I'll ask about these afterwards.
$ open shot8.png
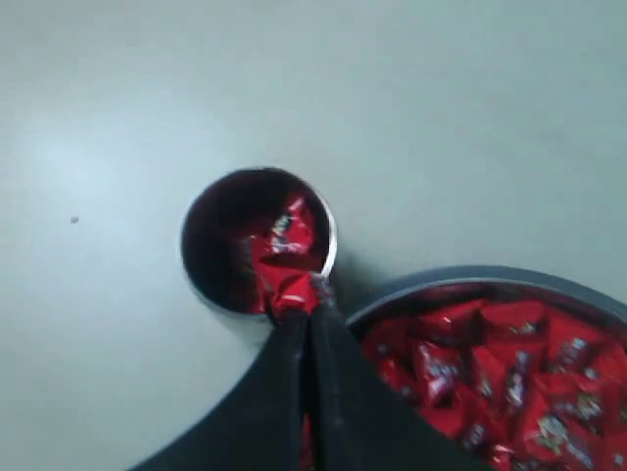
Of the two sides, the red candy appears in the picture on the right.
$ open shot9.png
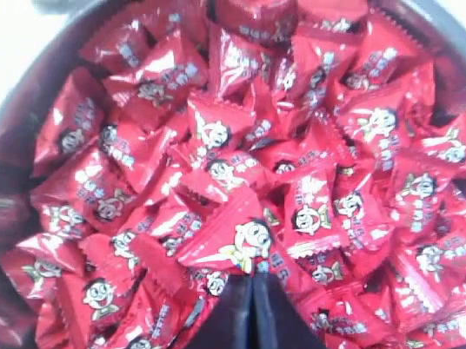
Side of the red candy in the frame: left.
